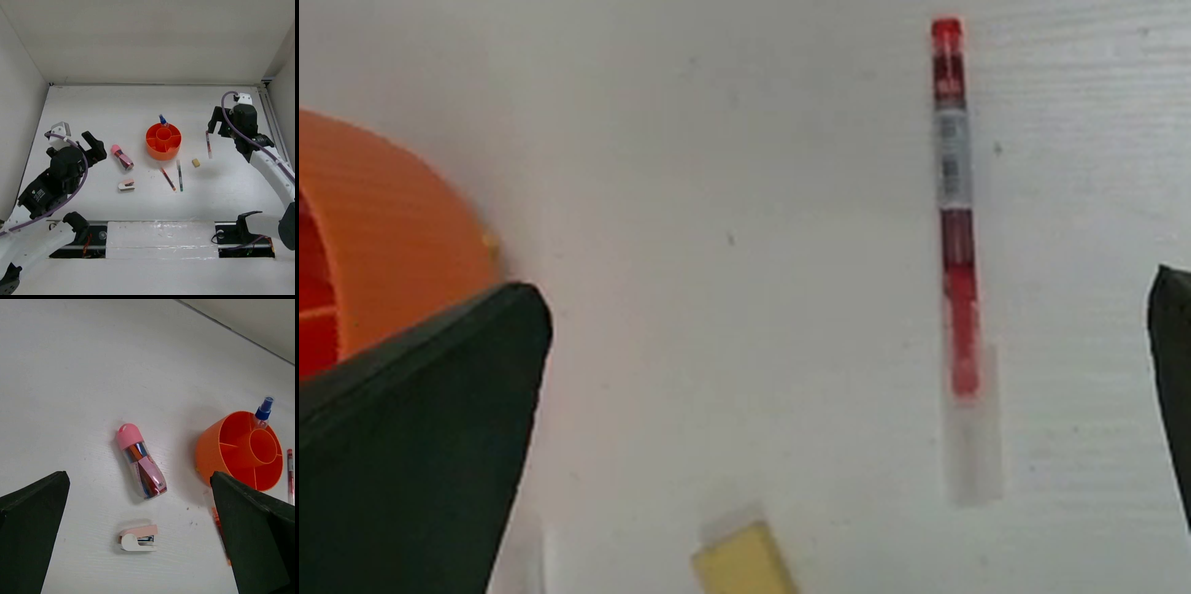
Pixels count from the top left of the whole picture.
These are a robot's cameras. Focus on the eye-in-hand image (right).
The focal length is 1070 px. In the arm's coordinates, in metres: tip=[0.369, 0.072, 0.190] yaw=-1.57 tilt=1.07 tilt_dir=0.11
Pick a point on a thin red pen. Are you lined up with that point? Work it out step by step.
Thin red pen: pixel (951, 230)
Going straight down, the gripper lands at: (982, 329)
Gap right in the image ≈ -0.008 m
Gap up in the image ≈ 0.028 m
Image right, in the arm's axes = (cos(yaw), sin(yaw)) = (cos(-1.57), sin(-1.57)) = (0.001, -1.000)
Image up, in the arm's axes = (-sin(yaw), cos(yaw)) = (1.000, 0.001)
Move = gap right × image right + gap up × image up = -0.008 × (0.001, -1.000) + 0.028 × (1.000, 0.001) = (0.028, 0.008) m
New position = tip + move = (0.369, 0.072) + (0.028, 0.008) = (0.397, 0.080) m
Distance to move = √(0.028² + 0.008²) = 0.029 m
Lined up (within 0.02 m)? 0.029 ≥ 0.02, so no
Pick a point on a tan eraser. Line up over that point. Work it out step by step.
Tan eraser: pixel (748, 587)
Going straight down, the gripper lands at: (982, 329)
Gap right in the image ≈ -0.069 m
Gap up in the image ≈ -0.073 m
Image right, in the arm's axes = (cos(yaw), sin(yaw)) = (cos(-1.57), sin(-1.57)) = (0.001, -1.000)
Image up, in the arm's axes = (-sin(yaw), cos(yaw)) = (1.000, 0.001)
Move = gap right × image right + gap up × image up = -0.069 × (0.001, -1.000) + (-0.073) × (1.000, 0.001) = (-0.073, 0.069) m
New position = tip + move = (0.369, 0.072) + (-0.073, 0.069) = (0.296, 0.141) m
Distance to move = √((-0.073)² + 0.069²) = 0.100 m
Lined up already (within 0.02 m)? 0.100 ≥ 0.02, so no
